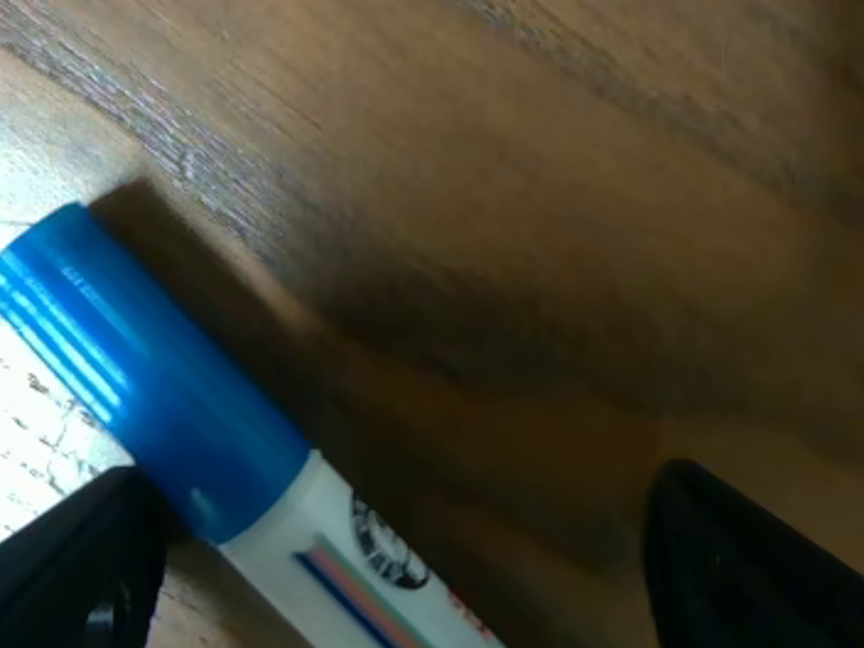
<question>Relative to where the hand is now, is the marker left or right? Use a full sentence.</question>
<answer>In the photo, the marker is found to the left of the gripper.</answer>
